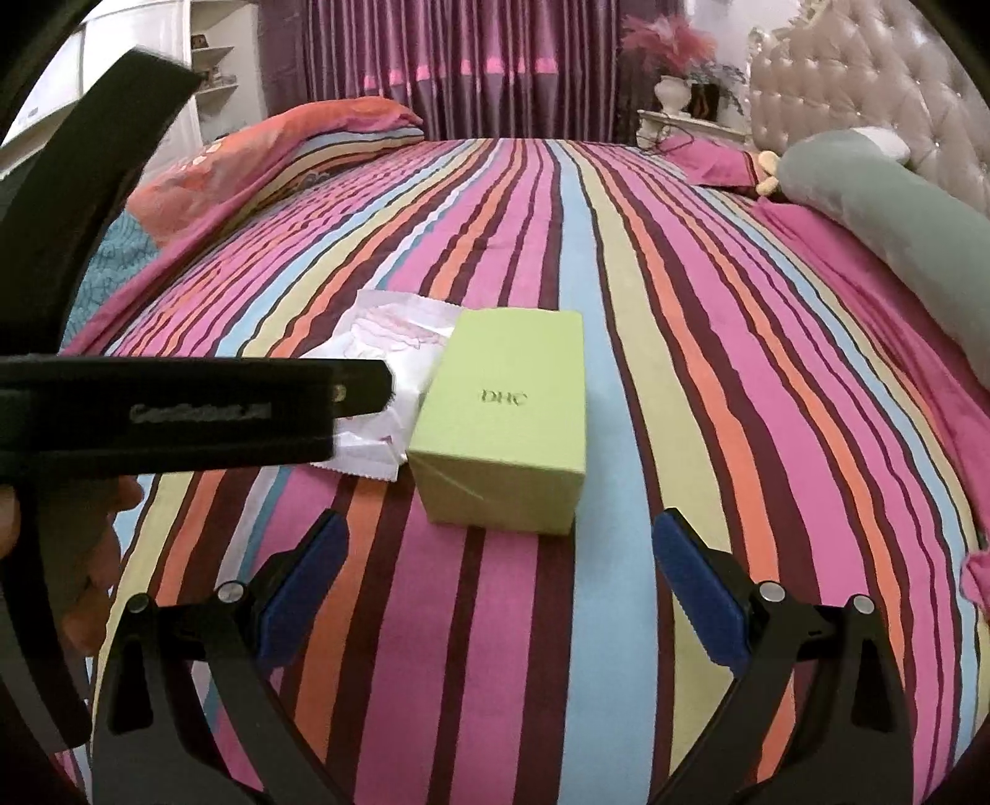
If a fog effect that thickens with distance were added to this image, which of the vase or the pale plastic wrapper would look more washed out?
the vase
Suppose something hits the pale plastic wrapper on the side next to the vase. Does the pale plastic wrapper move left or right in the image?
left
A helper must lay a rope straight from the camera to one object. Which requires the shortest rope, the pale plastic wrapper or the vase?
the pale plastic wrapper
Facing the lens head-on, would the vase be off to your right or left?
left
